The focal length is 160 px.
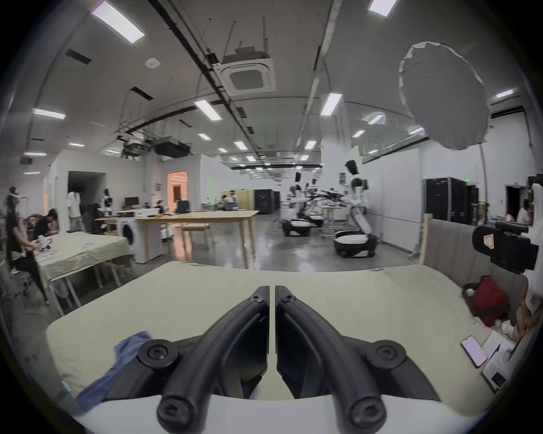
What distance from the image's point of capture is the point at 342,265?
204.7 cm

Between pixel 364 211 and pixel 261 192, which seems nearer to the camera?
pixel 364 211

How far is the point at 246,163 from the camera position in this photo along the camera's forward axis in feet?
27.227

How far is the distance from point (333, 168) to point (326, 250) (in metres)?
3.827

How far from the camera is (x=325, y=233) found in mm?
3941

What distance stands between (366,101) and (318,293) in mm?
7583

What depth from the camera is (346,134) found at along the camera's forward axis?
5133 millimetres

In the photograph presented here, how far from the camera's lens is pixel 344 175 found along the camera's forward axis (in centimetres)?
513.9

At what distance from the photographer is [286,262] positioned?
2304mm

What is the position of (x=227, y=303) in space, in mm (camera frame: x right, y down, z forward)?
(-205, 396, 655)

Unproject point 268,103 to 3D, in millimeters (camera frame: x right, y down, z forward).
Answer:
(-125, -4888, 5792)

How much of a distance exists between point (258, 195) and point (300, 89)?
5.372 meters

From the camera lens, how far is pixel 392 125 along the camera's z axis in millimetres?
5733

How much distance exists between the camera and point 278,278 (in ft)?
3.013

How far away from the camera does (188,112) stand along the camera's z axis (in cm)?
574.9

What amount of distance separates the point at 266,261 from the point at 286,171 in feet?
22.201

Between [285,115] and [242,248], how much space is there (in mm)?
7102

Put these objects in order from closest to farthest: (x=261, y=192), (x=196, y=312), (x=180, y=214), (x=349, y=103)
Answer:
(x=196, y=312)
(x=180, y=214)
(x=349, y=103)
(x=261, y=192)

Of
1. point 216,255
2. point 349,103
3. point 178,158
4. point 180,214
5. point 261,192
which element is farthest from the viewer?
point 261,192

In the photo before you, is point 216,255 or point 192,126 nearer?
point 216,255

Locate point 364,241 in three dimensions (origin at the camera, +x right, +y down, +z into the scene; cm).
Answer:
(139.5, 35.4, 213.3)

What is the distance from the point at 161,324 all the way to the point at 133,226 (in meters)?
2.175

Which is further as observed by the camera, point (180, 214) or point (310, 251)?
point (310, 251)
